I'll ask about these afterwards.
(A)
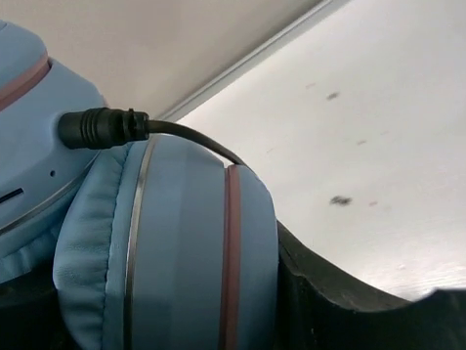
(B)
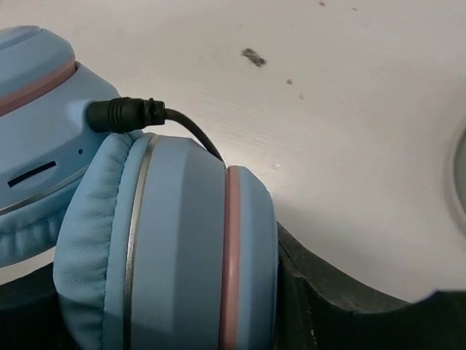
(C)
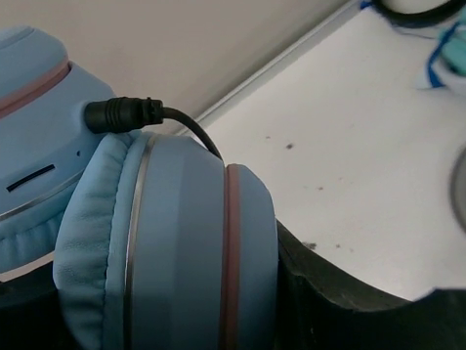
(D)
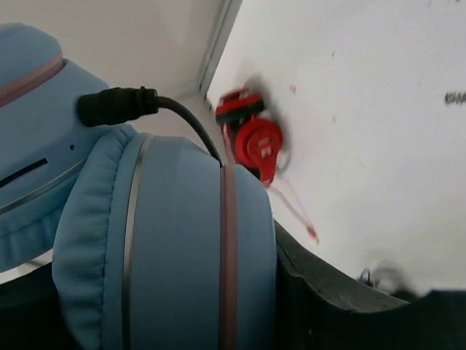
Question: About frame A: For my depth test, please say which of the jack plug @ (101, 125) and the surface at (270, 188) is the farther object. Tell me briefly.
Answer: The surface at (270, 188), I'd say.

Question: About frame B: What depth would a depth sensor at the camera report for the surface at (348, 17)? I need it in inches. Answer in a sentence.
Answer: It's about 15.7in away.

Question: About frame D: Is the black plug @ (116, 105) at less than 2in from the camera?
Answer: no

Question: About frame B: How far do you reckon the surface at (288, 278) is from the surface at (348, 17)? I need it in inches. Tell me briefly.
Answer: About 14.9in, straight-line.

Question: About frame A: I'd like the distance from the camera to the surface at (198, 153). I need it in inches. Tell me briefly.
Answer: 4.2in.

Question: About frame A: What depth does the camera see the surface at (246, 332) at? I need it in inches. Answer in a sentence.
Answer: The surface at (246, 332) sits about 3.5in away.

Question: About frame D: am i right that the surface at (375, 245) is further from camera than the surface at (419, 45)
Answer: yes

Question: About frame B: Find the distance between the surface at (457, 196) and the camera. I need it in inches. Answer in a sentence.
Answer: The camera is 12.3in from the surface at (457, 196).

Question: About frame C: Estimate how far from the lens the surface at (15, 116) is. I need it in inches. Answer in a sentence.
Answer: Its depth is about 4.0in.

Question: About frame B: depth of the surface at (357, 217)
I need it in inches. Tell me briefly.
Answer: 14.4in or so.

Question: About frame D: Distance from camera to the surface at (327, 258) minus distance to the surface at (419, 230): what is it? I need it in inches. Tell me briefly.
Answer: Approximately 9.4in.

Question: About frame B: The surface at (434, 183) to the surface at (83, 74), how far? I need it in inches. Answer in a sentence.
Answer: It comes to 13.0in.

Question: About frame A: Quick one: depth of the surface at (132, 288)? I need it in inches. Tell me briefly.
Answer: Estimated at 3.2in.

